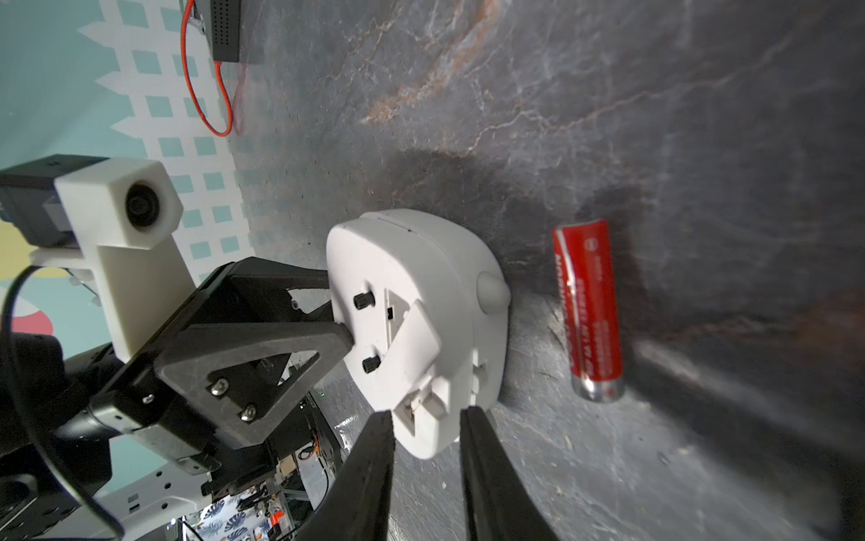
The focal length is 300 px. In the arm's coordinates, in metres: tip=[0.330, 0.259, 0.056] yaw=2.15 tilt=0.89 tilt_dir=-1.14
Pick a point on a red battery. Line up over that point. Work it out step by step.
Red battery: pixel (584, 258)
Spot straight below the gripper: (517, 369)
Error right in the image ≈ 0.023 m
Error up in the image ≈ 0.054 m
Image right, in the arm's axes = (cos(yaw), sin(yaw)) = (cos(2.15), sin(2.15)) = (-0.547, 0.837)
Image up, in the arm's axes = (-sin(yaw), cos(yaw)) = (-0.837, -0.547)
Move = error right × image right + error up × image up = 0.023 × (-0.547, 0.837) + 0.054 × (-0.837, -0.547) = (-0.058, -0.010) m
Target = tip + move = (0.330, 0.259) + (-0.058, -0.010) = (0.272, 0.249) m
Length of the move = √((-0.058)² + (-0.010)²) = 0.059 m
Lined up before moving (within 0.02 m)? 0.059 ≥ 0.02, so no
